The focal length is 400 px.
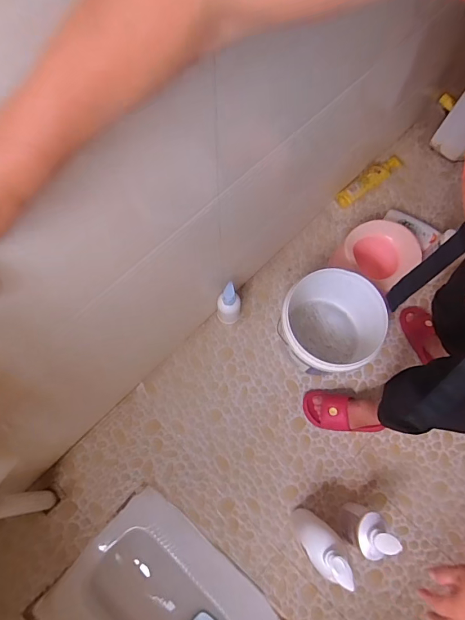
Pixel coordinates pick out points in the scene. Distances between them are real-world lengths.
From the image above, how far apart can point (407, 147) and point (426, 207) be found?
11.26 inches

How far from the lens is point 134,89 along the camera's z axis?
0.279m

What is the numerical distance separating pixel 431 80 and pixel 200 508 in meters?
1.672

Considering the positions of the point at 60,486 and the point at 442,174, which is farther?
the point at 442,174

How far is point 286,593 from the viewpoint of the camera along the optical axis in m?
0.997

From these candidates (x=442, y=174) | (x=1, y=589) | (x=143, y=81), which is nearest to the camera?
(x=143, y=81)

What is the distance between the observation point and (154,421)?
113.8 cm

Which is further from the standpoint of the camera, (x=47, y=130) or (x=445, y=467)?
(x=445, y=467)

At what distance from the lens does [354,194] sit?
1340 millimetres

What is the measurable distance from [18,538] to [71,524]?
4.88 inches

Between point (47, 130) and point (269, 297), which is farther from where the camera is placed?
point (269, 297)

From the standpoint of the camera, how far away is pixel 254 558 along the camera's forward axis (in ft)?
3.362

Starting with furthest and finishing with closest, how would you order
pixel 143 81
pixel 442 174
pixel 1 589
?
pixel 442 174 → pixel 1 589 → pixel 143 81

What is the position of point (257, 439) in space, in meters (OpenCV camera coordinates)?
(0.072, 0.364, 1.119)

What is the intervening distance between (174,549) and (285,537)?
290 millimetres

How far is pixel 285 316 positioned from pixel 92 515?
723mm

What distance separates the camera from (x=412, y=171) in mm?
1424

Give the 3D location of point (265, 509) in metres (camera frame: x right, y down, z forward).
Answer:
(0.090, 0.535, 1.066)

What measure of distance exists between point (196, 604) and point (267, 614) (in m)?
0.217

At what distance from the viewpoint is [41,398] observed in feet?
2.766

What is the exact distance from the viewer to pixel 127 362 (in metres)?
1.112

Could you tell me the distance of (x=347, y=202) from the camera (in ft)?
4.431

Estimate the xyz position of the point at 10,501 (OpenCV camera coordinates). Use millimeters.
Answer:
(-486, 421, 899)
